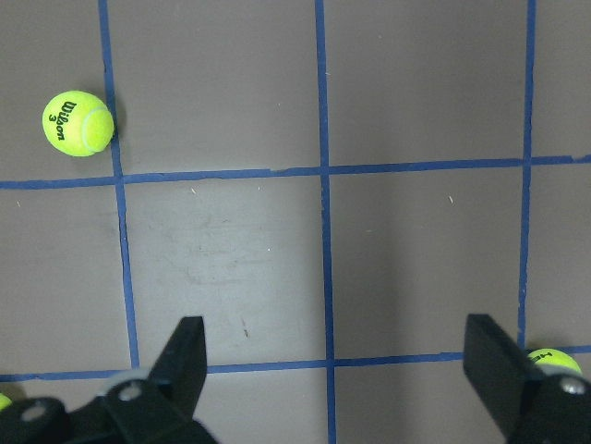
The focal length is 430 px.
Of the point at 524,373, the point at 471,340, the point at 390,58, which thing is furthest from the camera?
the point at 390,58

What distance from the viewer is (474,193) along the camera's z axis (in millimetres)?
512

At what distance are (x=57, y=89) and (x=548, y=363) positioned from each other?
2.139 feet

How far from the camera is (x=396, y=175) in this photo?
50.8 centimetres

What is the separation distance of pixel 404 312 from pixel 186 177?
0.307 metres

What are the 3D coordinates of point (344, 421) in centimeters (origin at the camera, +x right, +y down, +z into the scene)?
(5.6, 24.8, 52.9)

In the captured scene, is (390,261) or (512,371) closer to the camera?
(512,371)

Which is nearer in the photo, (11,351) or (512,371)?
(512,371)

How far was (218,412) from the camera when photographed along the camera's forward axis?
1.721 ft

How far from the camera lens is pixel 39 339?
1.677 ft

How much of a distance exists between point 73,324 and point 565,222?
1.990 ft

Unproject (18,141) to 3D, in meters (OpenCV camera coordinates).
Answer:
(-0.326, -0.093, 0.493)

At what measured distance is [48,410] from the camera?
0.093 metres

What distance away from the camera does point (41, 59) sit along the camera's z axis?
48.7cm

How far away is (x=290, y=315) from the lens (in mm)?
517

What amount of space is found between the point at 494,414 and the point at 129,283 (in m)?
0.466

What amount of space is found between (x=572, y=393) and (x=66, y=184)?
52.8 centimetres

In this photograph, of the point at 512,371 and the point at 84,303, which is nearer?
the point at 512,371

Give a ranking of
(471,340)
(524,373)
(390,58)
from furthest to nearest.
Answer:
(390,58) → (471,340) → (524,373)

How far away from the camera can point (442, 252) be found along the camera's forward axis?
1.691 ft

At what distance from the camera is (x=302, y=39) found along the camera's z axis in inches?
19.35

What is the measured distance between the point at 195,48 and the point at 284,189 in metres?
0.190

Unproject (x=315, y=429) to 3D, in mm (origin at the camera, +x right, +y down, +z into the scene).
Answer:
(20, 258, 529)
